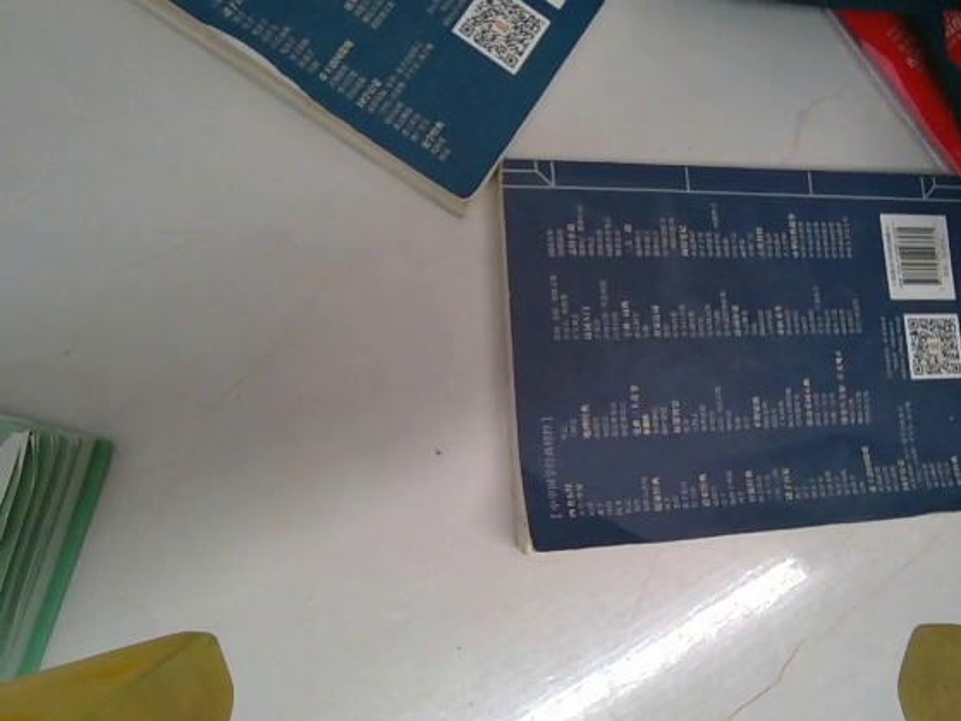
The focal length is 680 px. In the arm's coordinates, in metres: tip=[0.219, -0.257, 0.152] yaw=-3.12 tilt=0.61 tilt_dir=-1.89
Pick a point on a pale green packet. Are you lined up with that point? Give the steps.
Pale green packet: pixel (43, 534)
Spot straight below the gripper: (474, 559)
Offset right in the picture: about -0.122 m
Offset up in the picture: about 0.012 m
Picture right, in the arm's axes = (cos(yaw), sin(yaw)) = (cos(-3.12), sin(-3.12)) = (-1.000, -0.022)
Picture up, in the arm's axes = (-sin(yaw), cos(yaw)) = (0.022, -1.000)
Move = offset right * picture right + offset up * picture up = -0.122 * (-1.000, -0.022) + 0.012 * (0.022, -1.000) = (0.122, -0.009) m
New position = tip + move = (0.219, -0.257) + (0.122, -0.009) = (0.341, -0.266) m
Distance to move = sqrt(0.122^2 + (-0.009)^2) = 0.122 m
Lined up (within 0.02 m)? 0.122 >= 0.02, so no
